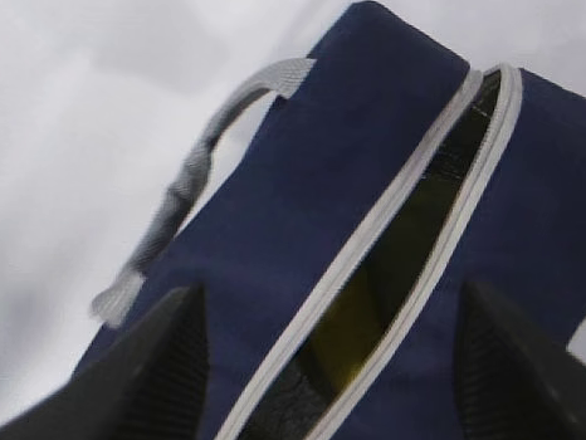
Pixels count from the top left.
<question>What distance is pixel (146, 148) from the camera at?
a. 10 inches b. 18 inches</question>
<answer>b.</answer>
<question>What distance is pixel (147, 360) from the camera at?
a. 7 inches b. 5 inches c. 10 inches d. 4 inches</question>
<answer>d.</answer>
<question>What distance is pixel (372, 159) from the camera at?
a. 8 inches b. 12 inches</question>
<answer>a.</answer>
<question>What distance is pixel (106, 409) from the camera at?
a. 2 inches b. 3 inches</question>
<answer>b.</answer>
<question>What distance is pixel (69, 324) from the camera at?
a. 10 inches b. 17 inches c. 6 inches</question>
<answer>b.</answer>
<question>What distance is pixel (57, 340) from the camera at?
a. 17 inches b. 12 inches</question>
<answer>a.</answer>
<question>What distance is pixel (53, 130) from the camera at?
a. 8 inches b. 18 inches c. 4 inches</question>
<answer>b.</answer>
